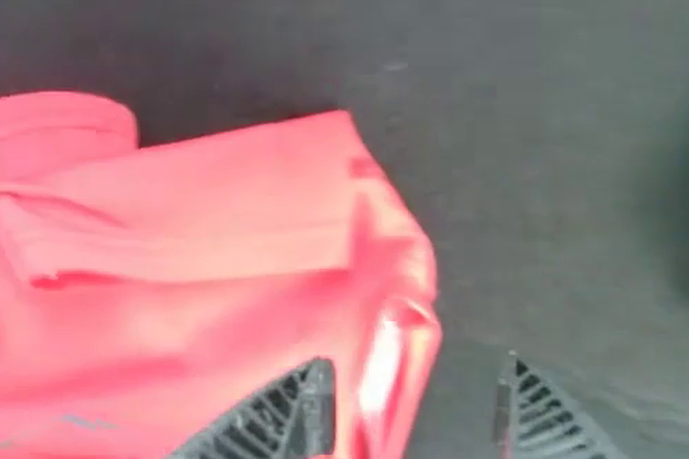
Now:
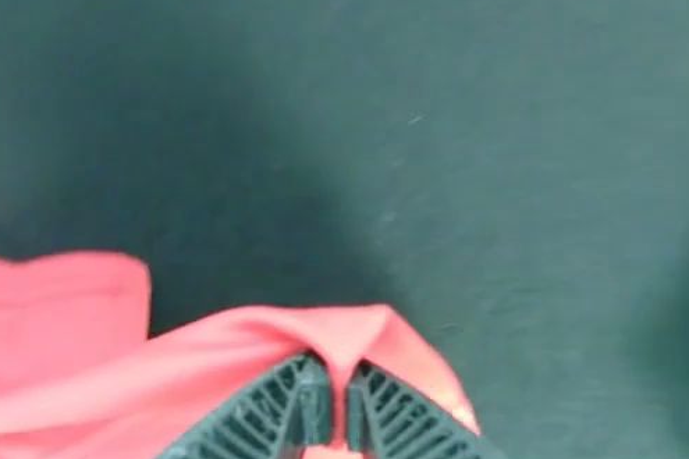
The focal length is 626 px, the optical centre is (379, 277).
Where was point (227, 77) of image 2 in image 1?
out of view
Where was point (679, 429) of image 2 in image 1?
[679, 277]
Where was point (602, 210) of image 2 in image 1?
[603, 54]
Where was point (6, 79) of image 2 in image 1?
out of view
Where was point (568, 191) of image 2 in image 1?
[569, 34]
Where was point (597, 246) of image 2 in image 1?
[598, 92]
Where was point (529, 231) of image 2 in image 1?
[529, 77]
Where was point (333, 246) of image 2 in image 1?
[328, 96]
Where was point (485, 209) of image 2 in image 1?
[483, 54]
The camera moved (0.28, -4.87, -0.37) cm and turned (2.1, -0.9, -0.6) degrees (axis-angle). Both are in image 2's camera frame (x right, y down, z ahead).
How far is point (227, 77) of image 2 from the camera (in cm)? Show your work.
In image 1: out of view, so can't triangulate
Estimated depth: about 24.5 cm
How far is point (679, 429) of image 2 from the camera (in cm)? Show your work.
In image 1: (679, 277)
Lens distortion: small
Without the rotation = (679, 277) rotated by (-2.1, 0.9, 0.6) degrees = (691, 303)
Shift in y = 303 - 429 = -126 px
Pixels from centre = 303 - 277 = 26 px
Depth = (focal length * move down - pixels from centre * move ahead) / shift = (626 * (-4.87) - 26 * (-0.37)) / (-126) = (-3048.62 - (-9.62)) / (-126) = -3039 / (-126) = 24.1 cm
